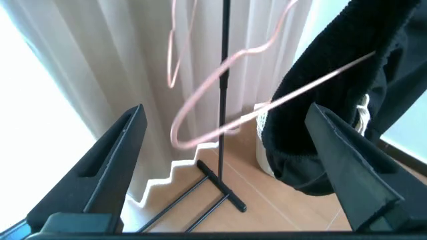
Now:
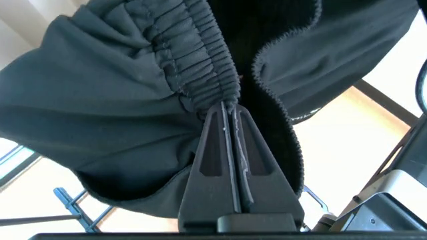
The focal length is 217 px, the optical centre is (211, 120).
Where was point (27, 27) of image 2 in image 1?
[111, 82]
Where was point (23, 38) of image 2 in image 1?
[106, 90]
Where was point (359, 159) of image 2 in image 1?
out of view
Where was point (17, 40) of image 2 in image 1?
[101, 91]
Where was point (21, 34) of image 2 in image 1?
[106, 86]
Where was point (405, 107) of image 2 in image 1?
out of view
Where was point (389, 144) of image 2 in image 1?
out of view
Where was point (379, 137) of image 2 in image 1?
out of view
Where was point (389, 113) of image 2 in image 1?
out of view
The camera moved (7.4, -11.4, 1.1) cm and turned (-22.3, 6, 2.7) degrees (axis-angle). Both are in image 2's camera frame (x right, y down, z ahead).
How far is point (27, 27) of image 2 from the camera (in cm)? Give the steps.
In image 1: (111, 82)
Lens distortion: small
Without the rotation = (111, 82) rotated by (22.3, -6, -2.7) degrees = (57, -16)
Parallax in y = -16 - 27 = -43 px
Pixels from centre = -16 - 120 = -136 px
Depth = (focal length * move down - pixels from centre * move ahead) / parallax = (217 * (-11.4) - (-136) * 1.1) / (-43) = (-2473.8 - (-149.6)) / (-43) = -2324.2 / (-43) = 54.1 cm
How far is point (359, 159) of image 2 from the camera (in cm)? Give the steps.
In image 1: out of view, so can't triangulate
Depth by eye ≈ 130.5 cm
